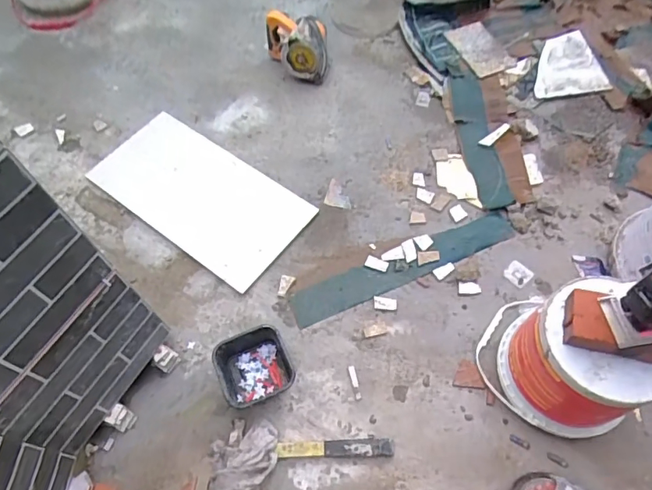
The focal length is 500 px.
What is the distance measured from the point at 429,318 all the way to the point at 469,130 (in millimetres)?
549

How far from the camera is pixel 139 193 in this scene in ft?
4.34

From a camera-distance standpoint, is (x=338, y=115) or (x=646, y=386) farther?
(x=338, y=115)

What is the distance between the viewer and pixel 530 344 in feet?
3.23

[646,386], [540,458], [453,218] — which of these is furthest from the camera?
[453,218]

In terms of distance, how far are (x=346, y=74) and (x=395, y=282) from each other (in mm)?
623

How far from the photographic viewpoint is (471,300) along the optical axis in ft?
4.02

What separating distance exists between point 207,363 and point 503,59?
117.4 cm

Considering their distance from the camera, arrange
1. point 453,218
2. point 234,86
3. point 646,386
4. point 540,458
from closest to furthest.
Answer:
point 646,386, point 540,458, point 453,218, point 234,86

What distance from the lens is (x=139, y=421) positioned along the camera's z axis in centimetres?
110.0

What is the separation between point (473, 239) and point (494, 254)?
0.214 feet

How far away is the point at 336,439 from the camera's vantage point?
1.08 meters

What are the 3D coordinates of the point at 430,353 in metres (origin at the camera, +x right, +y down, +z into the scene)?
(0.247, 0.255, 1.177)

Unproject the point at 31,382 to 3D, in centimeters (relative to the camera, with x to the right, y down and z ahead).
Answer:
(-46.7, 21.9, 79.3)

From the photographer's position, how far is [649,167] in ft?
4.39

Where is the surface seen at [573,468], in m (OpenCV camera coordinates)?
(0.519, 0.469, 1.047)

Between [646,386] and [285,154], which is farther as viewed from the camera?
[285,154]

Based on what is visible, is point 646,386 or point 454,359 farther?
point 454,359

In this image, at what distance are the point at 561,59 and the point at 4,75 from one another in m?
1.63

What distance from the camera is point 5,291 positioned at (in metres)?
0.66

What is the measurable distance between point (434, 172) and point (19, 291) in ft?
3.32

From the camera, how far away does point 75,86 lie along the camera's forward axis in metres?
1.44

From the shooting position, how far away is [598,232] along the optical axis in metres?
1.26
